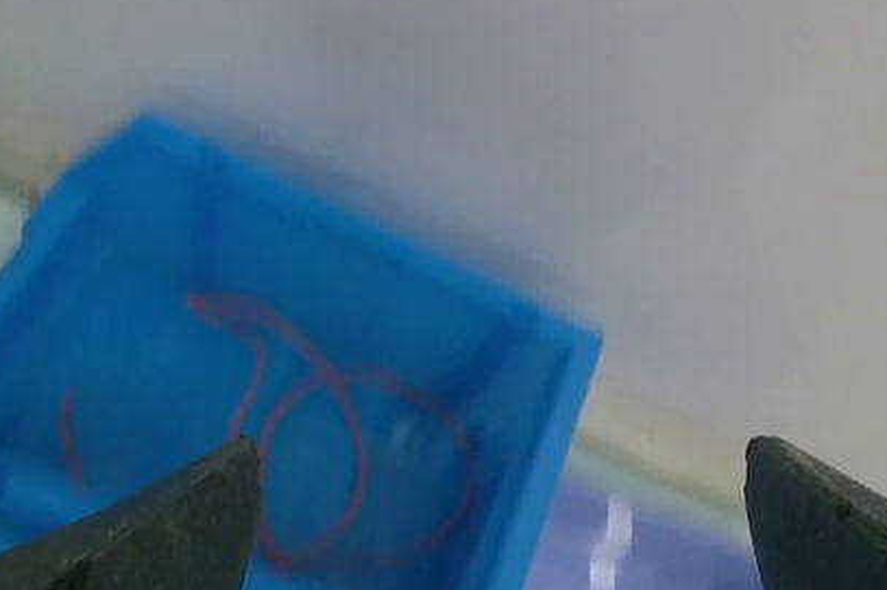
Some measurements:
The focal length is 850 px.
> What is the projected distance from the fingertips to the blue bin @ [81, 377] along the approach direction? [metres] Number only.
0.153
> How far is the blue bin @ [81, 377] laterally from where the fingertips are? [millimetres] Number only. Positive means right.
-188
